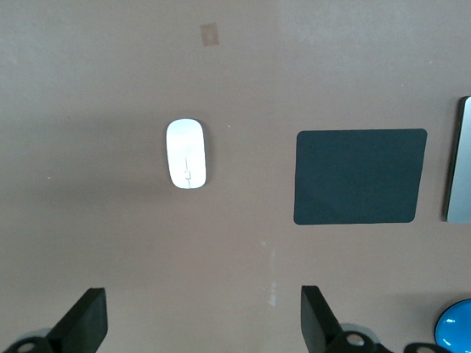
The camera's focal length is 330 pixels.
### so is the white oval mouse at (x=184, y=132) left of the tool tip or what
Format: JSON
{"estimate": true}

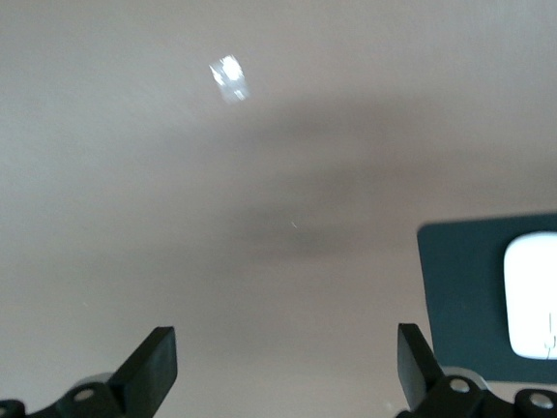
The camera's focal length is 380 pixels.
### so is the white mouse at (x=548, y=283) left of the tool tip or what
Format: JSON
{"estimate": false}

